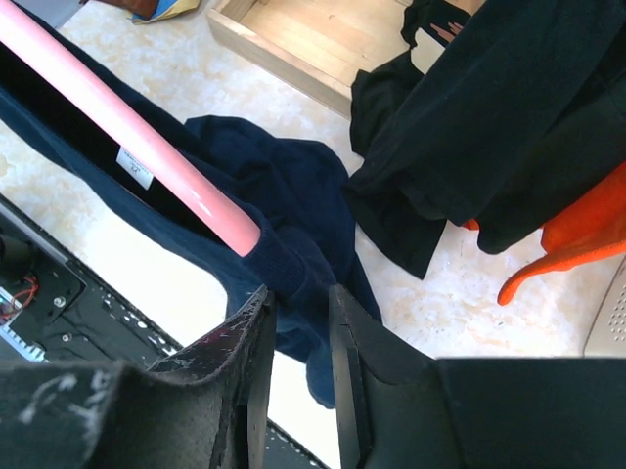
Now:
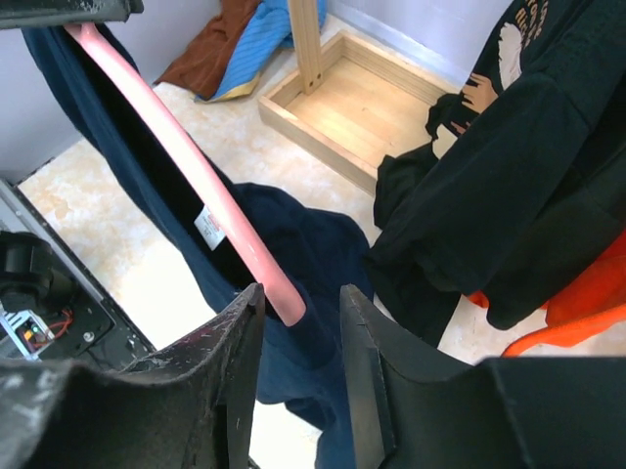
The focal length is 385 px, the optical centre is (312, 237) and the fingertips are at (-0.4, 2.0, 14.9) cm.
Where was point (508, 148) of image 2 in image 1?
[518, 49]
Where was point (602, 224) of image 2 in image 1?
[622, 135]
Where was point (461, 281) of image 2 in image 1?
[451, 210]
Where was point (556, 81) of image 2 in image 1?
out of view
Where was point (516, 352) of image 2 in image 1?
[515, 286]
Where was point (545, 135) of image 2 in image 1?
[569, 27]
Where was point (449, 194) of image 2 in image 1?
[442, 116]
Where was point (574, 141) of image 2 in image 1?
[607, 32]
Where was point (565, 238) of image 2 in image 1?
[576, 156]
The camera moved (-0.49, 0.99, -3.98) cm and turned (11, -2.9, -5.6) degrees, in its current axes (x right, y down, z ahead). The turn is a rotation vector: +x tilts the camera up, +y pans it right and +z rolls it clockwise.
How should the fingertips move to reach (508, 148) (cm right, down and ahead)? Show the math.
Same point in image 1: (518, 49)
Lens distortion: small
Corrected for the turn = (518, 49) rotated by (-11, 2.9, 5.6) degrees = (542, 150)
Disparity in x = 542 − 508 = 34 px
Pixels from centre = 542 − 312 = 230 px
Depth = (focal length × move right − pixels from centre × move ahead) / disparity = (385 × (-0.49) − 230 × (-3.98)) / 34 = (-188.65 − (-915.4)) / 34 = 726.75 / 34 = 21.4 cm
Right of the camera ≈ 11.0 cm
Down from the camera ≈ -5.1 cm
From the fingertips = (right, down, depth) − fingertips = (11.0, -5.1, 21.4) − (-0.4, 2.0, 14.9) = (11.4, -7.1, 6.5) cm
Would the fingertips close on that exact spot? no
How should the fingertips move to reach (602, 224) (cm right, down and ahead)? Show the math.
Same point in image 1: (622, 135)
Lens distortion: small
Corrected for the turn = (622, 135) rotated by (-11, 2.9, 5.6) degrees = (652, 240)
Disparity in x = 652 − 602 = 50 px
Pixels from centre = 652 − 312 = 340 px
Depth = (focal length × move right − pixels from centre × move ahead) / disparity = (385 × (-0.49) − 340 × (-3.98)) / 50 = (-188.65 − (-1353.2)) / 50 = 1164.55 / 50 = 23.3 cm
Right of the camera ≈ 17.8 cm
Down from the camera ≈ -0.8 cm
From the fingertips = (right, down, depth) − fingertips = (17.8, -0.8, 23.3) − (-0.4, 2.0, 14.9) = (18.2, -2.8, 8.4) cm
Would the fingertips close on that exact spot? no
